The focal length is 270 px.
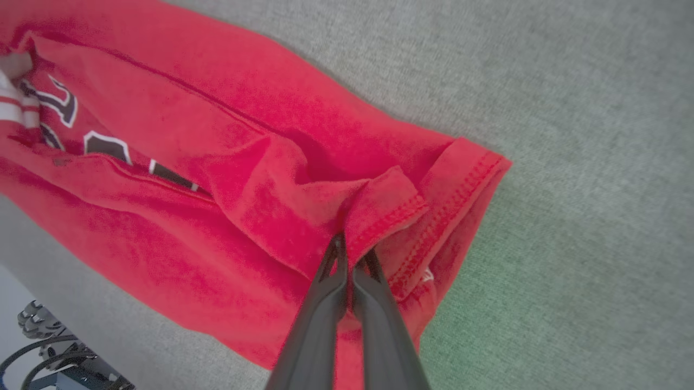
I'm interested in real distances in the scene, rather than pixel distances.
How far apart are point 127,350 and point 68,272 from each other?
2.57 inches

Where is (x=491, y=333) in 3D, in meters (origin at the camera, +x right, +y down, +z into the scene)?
(0.061, 0.059, 0.112)

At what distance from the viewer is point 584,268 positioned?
0.104 m

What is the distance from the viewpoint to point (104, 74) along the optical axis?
0.139 meters

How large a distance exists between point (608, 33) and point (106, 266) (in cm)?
26.6

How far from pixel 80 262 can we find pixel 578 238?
0.270m

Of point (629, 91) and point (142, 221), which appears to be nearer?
point (629, 91)

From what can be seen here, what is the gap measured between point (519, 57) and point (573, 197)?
0.060 m

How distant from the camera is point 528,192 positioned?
0.106 m

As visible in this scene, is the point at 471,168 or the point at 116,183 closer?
the point at 471,168

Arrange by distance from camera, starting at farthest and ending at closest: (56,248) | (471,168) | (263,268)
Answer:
(56,248), (263,268), (471,168)

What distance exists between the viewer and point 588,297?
0.104m

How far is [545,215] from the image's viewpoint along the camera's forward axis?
0.106m

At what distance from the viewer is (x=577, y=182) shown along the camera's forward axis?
0.103 meters

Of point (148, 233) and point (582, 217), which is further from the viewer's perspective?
point (148, 233)

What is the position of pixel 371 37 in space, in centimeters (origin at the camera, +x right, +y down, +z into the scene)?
(1.1, -6.7, 11.3)

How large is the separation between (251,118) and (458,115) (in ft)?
0.304

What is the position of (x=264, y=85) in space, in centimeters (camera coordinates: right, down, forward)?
(-3.8, -5.1, 12.3)

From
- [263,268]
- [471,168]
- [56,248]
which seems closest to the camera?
[471,168]

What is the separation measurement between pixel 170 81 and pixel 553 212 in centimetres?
18.7

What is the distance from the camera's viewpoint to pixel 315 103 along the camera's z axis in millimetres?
117

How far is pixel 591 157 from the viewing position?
0.102 metres

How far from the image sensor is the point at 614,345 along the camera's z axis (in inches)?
4.04
